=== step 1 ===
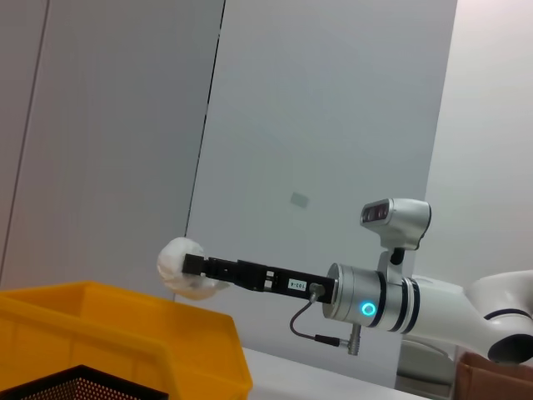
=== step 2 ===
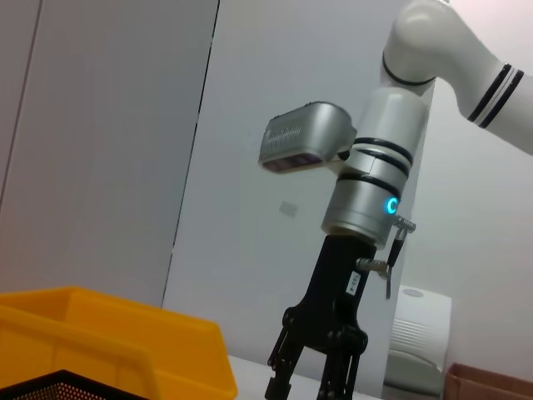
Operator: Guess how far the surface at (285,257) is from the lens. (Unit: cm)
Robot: 86.5 centimetres
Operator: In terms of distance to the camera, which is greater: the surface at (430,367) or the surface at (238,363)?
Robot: the surface at (430,367)
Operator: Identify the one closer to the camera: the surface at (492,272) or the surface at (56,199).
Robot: the surface at (56,199)
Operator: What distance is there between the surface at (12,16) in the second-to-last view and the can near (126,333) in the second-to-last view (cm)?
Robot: 33.2 centimetres
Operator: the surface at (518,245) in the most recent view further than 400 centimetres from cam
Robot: nope
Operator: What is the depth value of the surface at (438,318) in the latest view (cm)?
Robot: 244.2 centimetres
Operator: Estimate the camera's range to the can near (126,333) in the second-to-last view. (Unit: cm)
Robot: 40.0 centimetres
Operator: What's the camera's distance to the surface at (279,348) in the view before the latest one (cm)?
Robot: 86.3 centimetres
